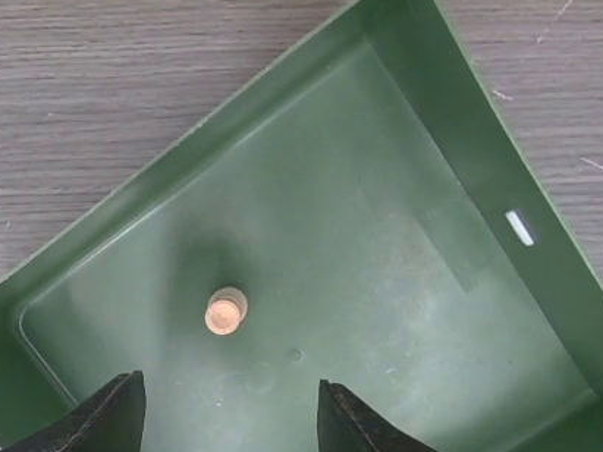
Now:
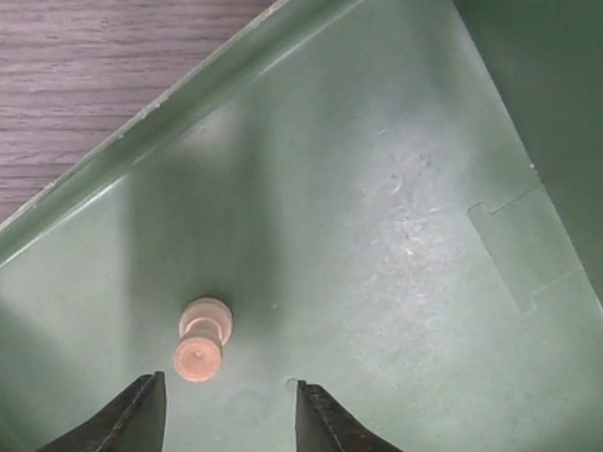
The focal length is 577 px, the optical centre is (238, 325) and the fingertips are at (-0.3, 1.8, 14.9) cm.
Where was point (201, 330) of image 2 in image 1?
[225, 300]
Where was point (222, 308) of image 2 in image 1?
[240, 293]
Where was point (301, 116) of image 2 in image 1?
[293, 154]
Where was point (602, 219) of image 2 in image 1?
[499, 205]
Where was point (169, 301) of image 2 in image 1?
[200, 291]
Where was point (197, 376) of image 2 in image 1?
[223, 330]
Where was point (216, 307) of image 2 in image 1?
[236, 291]
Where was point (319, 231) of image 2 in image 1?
[310, 235]
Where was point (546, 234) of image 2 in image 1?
[475, 231]
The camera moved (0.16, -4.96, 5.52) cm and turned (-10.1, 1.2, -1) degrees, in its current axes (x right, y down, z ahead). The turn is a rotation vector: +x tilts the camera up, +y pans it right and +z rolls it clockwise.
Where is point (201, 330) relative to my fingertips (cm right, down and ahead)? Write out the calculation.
Same point in image 1: (225, 300)
Lens distortion: small
With the camera's turn undone = (225, 300) rotated by (10.1, -1.2, 1) degrees = (214, 196)
Parallax in y = 196 − 330 = -134 px
Pixels from centre = 196 − 325 = -129 px
Depth = (focal length × move down − pixels from centre × move ahead) ÷ parallax = (577 × (-4.96) − (-129) × 5.52) ÷ (-134) = (-2861.92 − (-712.08)) ÷ (-134) = -2149.84 ÷ (-134) = 16.0 cm
Right of the camera = (x − centre x) × depth ÷ focal length = (201 − 238) × 16.0 ÷ 577 = -1.0 cm
Down from the camera = (y − centre y) × depth ÷ focal length = (330 − 325) × 16.0 ÷ 577 = 0.1 cm
Offset = (right, down, depth) − fingertips = (-1.0, 0.1, 16.0) − (-0.3, 1.8, 14.9) = (-0.7, -1.7, 1.1) cm
Would closing now pinch that exact spot? no
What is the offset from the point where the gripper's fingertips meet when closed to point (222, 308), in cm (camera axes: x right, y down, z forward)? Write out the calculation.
Same point in image 1: (240, 293)
Lens distortion: small
With the camera's turn undone = (240, 293) rotated by (10.1, -1.2, 1) degrees = (229, 189)
Parallax in y = 189 − 308 = -119 px
Pixels from centre = 189 − 325 = -136 px
Depth = (focal length × move down − pixels from centre × move ahead) ÷ parallax = (577 × (-4.96) − (-136) × 5.52) ÷ (-119) = (-2861.92 − (-750.72)) ÷ (-119) = -2111.2 ÷ (-119) = 17.7 cm
Right of the camera = (x − centre x) × depth ÷ focal length = (222 − 238) × 17.7 ÷ 577 = -0.5 cm
Down from the camera = (y − centre y) × depth ÷ focal length = (308 − 325) × 17.7 ÷ 577 = -0.5 cm
Offset = (right, down, depth) − fingertips = (-0.5, -0.5, 17.7) − (-0.3, 1.8, 14.9) = (-0.2, -2.3, 2.8) cm
Would closing now pinch that exact spot? no
